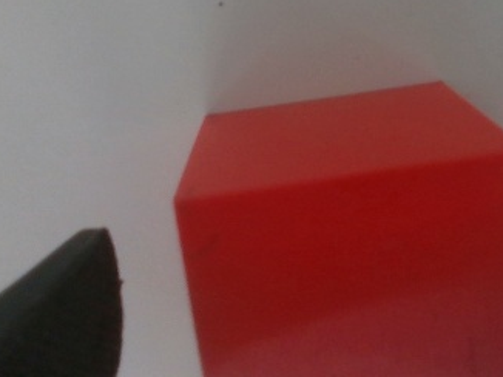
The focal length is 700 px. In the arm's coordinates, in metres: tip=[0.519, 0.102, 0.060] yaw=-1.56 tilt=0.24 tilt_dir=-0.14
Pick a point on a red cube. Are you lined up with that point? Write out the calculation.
Red cube: pixel (355, 220)
Where the gripper would land: (342, 270)
Gap right in the picture ≈ 0.002 m
Gap up in the picture ≈ 0.013 m
Picture right, in the arm's axes = (cos(yaw), sin(yaw)) = (cos(-1.56), sin(-1.56)) = (0.011, -1.000)
Picture up, in the arm's axes = (-sin(yaw), cos(yaw)) = (1.000, 0.011)
Move = gap right × picture right + gap up × picture up = 0.002 × (0.011, -1.000) + 0.013 × (1.000, 0.011) = (0.013, -0.002) m
Target = tip + move = (0.519, 0.102) + (0.013, -0.002) = (0.532, 0.100) m
Length of the move = √(0.013² + (-0.002)²) = 0.013 m
Lined up (within 0.02 m)? 0.013 < 0.02, so yes
